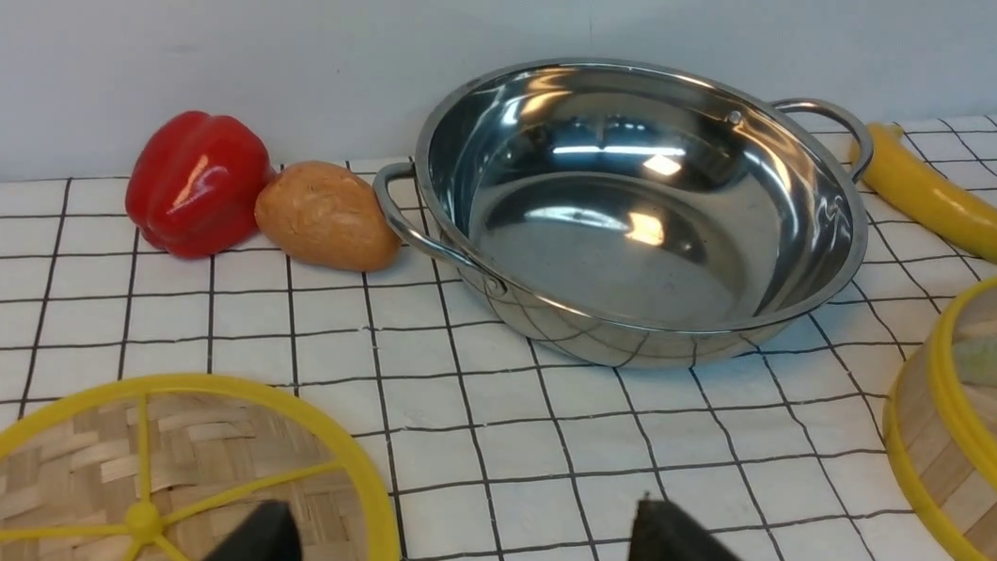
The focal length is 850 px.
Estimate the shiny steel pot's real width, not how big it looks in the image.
The real-world width of the shiny steel pot is close to 271 mm.
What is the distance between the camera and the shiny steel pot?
The depth of the shiny steel pot is 605 mm.
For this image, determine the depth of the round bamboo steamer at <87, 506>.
The z-distance from the camera to the round bamboo steamer at <87, 506> is 377 mm.
